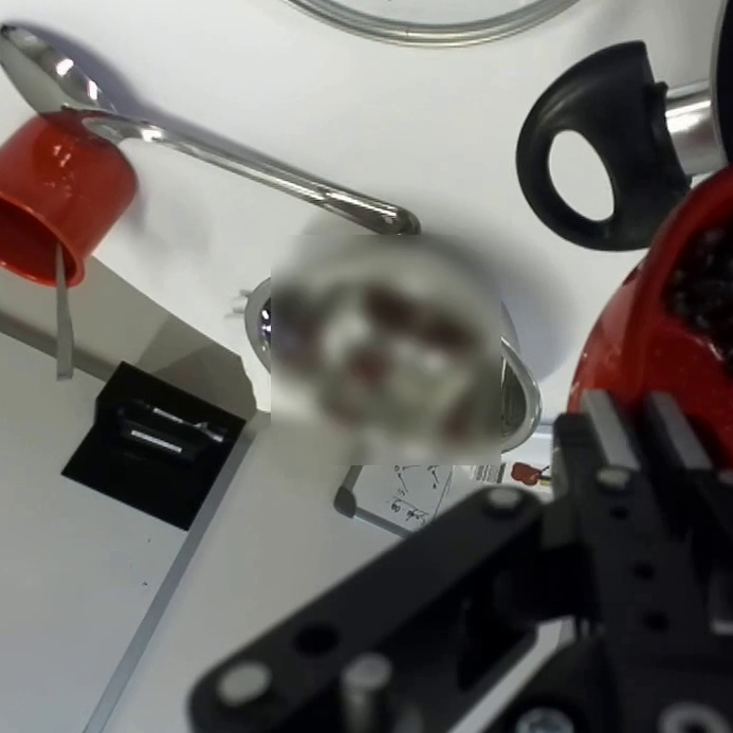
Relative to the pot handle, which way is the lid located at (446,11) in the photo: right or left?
Left.
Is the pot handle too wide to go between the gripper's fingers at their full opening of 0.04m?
Yes.
